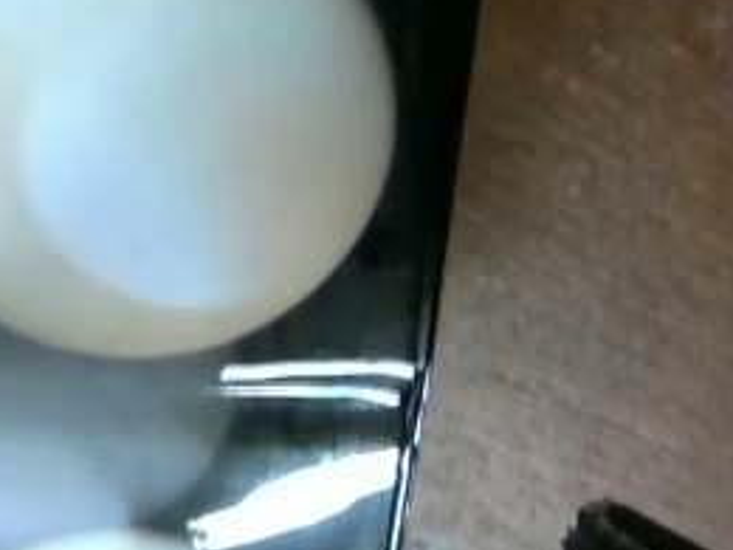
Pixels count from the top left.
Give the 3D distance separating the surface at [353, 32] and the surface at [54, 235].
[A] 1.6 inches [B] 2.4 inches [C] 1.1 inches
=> [A] 1.6 inches
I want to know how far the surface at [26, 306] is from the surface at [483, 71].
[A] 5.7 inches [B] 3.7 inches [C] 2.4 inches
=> [C] 2.4 inches
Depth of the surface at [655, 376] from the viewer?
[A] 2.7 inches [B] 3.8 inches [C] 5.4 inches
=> [C] 5.4 inches
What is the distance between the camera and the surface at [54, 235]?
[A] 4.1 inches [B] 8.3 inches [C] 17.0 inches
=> [A] 4.1 inches
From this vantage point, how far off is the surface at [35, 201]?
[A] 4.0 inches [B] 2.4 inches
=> [A] 4.0 inches
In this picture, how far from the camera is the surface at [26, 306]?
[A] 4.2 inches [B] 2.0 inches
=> [A] 4.2 inches
